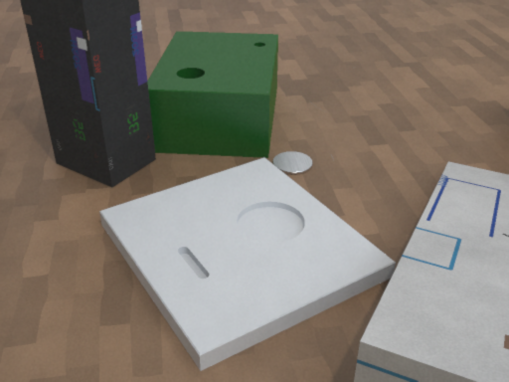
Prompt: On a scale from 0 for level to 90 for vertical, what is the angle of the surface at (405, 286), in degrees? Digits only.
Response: 13

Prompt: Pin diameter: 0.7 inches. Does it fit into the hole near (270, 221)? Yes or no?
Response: Yes

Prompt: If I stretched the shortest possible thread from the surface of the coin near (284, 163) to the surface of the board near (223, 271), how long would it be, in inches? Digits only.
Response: 0.2

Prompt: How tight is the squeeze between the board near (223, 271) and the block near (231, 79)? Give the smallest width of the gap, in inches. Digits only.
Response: 0.5

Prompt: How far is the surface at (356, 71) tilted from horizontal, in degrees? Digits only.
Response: 0

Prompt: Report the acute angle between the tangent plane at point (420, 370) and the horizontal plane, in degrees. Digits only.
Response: 90

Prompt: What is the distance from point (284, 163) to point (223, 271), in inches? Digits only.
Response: 4.0

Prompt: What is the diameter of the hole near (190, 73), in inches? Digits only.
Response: 0.7

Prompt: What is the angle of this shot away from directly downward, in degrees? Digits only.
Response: 56

